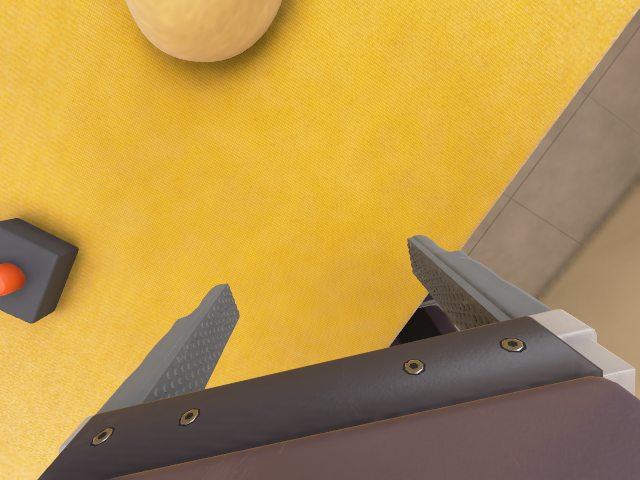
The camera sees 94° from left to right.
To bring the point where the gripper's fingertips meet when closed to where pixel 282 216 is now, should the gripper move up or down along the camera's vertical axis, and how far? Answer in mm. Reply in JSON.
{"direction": "up", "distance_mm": 60}

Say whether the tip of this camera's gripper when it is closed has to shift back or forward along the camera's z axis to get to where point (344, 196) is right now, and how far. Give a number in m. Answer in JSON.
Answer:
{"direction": "forward", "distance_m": 0.273}

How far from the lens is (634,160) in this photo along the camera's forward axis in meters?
1.209

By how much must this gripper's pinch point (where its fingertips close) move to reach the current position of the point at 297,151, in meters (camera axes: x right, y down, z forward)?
(-0.033, -0.153, 0.255)

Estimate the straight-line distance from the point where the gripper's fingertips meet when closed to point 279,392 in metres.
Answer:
0.118

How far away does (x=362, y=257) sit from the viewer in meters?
0.484

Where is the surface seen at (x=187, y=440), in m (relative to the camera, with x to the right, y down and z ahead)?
(-0.027, 0.040, 0.060)

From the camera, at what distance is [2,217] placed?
461 mm

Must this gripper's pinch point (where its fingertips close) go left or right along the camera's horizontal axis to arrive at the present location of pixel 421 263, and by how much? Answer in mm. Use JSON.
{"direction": "right", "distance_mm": 52}

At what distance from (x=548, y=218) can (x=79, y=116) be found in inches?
61.33

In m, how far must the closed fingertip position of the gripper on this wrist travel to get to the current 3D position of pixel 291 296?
0.328

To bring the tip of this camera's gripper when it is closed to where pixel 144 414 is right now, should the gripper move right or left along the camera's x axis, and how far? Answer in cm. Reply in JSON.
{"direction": "left", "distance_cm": 4.2}

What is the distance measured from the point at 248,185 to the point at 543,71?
44.4cm

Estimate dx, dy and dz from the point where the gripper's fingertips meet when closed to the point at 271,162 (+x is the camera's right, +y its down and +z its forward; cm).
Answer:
(-7.2, -13.8, 25.9)

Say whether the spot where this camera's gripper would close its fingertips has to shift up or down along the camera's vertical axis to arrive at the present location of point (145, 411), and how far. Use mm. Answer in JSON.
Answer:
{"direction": "down", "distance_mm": 18}

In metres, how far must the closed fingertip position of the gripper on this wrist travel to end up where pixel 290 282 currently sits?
0.317

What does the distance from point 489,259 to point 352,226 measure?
3.600 ft

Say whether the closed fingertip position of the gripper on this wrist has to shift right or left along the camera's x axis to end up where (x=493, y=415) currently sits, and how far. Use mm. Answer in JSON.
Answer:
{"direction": "right", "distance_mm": 27}

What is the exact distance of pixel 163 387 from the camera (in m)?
0.105

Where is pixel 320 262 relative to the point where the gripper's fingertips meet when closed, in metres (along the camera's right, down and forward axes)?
(0.000, 0.013, 0.301)
